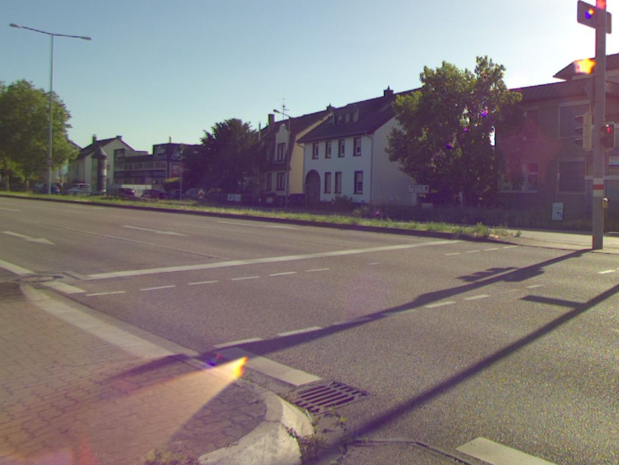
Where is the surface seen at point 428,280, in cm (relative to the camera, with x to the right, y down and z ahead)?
(180, 70, 951)

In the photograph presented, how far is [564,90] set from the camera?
4072 cm

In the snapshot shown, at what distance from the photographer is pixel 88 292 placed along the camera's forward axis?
893cm

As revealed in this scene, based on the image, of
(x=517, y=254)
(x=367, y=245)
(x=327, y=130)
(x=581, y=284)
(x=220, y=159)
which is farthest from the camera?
(x=220, y=159)

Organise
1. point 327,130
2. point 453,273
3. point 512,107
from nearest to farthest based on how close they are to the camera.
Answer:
point 453,273, point 512,107, point 327,130

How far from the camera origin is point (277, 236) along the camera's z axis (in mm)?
16992

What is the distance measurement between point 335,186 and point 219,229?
38.8 m

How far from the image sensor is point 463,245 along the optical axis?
14439 millimetres

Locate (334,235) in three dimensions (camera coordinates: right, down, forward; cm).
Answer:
(72, 6, 1750)

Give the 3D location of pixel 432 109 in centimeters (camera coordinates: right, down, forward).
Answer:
(820, -793, 4140)

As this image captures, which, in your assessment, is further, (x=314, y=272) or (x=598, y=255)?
(x=598, y=255)

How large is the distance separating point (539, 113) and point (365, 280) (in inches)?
1513

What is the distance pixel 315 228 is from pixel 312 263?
26.1ft

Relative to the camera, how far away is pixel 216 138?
232ft

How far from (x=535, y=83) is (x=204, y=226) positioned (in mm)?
32390

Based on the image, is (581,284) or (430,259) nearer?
(581,284)

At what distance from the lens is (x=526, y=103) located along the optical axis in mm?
44356

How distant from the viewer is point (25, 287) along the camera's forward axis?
887 cm

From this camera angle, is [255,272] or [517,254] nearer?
[255,272]

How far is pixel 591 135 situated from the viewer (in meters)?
14.2

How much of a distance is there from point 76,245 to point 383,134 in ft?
127

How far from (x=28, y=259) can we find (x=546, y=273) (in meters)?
9.38

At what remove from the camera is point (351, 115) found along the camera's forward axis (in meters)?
57.5
